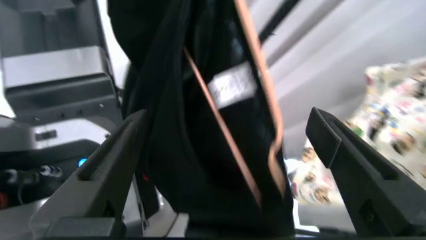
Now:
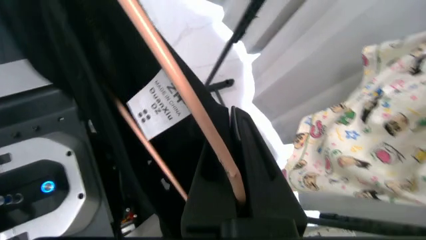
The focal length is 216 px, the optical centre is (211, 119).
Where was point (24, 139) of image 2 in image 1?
[67, 119]
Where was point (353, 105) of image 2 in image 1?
[360, 123]
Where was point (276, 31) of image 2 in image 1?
[287, 51]
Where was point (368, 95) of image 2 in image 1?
[374, 114]
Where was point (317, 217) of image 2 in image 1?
[317, 231]
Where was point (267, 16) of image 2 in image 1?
[280, 36]
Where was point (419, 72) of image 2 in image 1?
[422, 96]
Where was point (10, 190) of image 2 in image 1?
[51, 164]
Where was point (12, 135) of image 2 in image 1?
[57, 115]
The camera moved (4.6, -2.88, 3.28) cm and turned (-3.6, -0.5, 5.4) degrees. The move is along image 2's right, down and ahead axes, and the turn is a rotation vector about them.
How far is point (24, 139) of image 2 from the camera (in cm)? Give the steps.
In image 1: (67, 119)
Lens distortion: small
With the camera's turn undone = (67, 119) rotated by (3.6, 0.5, -5.4) degrees = (70, 119)
Shift in x = 70 - 24 = 46 px
Pixels from centre = 70 - 211 = -141 px
Depth = (focal length * move right - pixels from centre * move ahead) / shift = (216 * 4.6 - (-141) * 3.28) / 46 = (993.6 - (-462.48)) / 46 = 1456.08 / 46 = 31.7 cm
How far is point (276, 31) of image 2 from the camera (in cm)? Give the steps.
In image 1: (287, 51)
Lens distortion: small
With the camera's turn undone = (287, 51) rotated by (3.6, 0.5, -5.4) degrees = (283, 28)
Shift in x = 283 - 276 = 7 px, too small to triangulate
Depth ~ 103.6 cm
